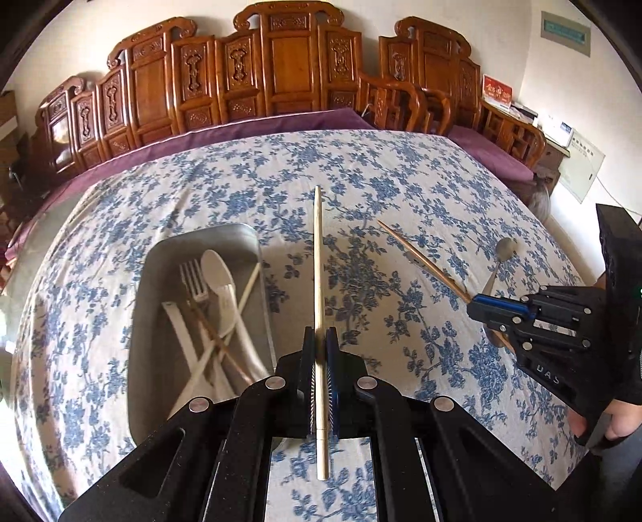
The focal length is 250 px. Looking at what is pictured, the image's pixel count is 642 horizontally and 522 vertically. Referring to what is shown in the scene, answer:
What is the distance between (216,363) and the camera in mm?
187

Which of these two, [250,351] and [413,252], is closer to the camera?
[250,351]

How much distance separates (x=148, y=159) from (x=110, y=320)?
0.86 metres

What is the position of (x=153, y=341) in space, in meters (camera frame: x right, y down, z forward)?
(-0.155, 0.063, 0.184)

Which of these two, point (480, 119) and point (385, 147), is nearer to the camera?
point (385, 147)

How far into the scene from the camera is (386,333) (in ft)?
0.73

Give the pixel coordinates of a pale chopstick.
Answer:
(319, 281)

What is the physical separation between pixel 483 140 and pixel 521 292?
1.16 m

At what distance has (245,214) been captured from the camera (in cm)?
32.6

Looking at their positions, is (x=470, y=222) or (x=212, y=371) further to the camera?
(x=470, y=222)

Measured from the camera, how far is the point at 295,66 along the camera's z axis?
84.5 centimetres

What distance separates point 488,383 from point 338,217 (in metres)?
0.27

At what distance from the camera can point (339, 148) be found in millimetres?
470

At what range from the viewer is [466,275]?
269mm

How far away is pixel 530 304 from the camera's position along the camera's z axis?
0.14 m

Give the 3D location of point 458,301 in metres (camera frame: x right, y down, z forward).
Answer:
(0.155, 0.032, 0.246)

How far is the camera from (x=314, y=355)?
10.3 cm

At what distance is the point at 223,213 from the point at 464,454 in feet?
1.18
